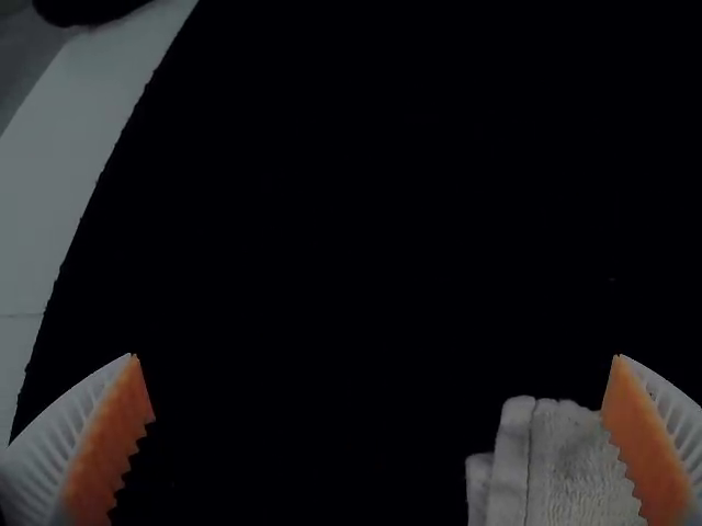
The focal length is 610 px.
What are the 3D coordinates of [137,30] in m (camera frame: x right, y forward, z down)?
(-0.280, 0.584, -0.278)

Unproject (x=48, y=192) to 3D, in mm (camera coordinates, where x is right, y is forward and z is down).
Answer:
(-272, 417, -66)

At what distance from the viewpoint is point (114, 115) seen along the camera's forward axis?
468 mm

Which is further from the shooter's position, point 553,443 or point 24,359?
point 24,359

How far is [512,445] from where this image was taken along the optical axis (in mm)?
221

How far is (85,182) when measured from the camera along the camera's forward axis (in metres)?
0.415

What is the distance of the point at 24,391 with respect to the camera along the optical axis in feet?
0.931

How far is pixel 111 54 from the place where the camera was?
55.5cm

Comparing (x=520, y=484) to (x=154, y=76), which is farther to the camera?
(x=154, y=76)

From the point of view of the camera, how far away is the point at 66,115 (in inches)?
19.28

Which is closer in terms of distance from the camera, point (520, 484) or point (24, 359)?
point (520, 484)

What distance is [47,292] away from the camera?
0.350 m

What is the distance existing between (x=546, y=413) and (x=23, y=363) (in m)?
0.308

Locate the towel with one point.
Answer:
(565, 466)

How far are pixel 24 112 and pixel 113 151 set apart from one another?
0.231m

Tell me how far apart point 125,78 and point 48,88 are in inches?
4.91

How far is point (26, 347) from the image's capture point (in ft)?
1.064

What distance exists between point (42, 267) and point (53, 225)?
42 millimetres
